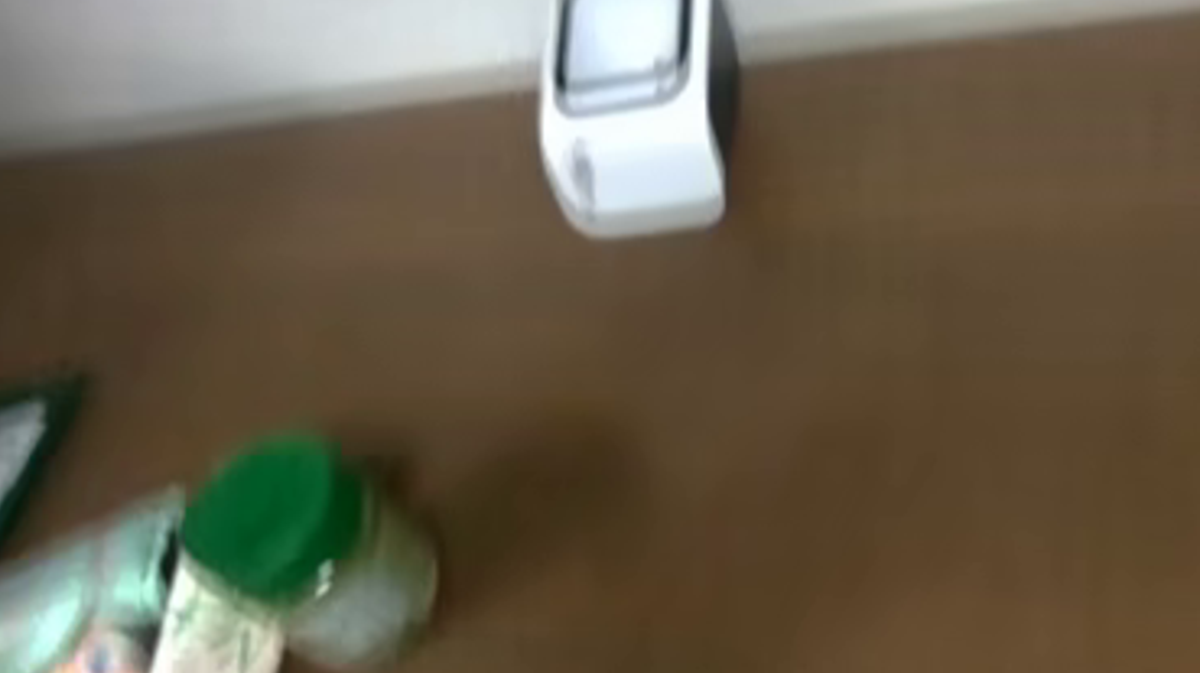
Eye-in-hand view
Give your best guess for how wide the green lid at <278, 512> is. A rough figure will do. 6cm
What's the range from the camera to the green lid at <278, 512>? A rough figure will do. 39cm
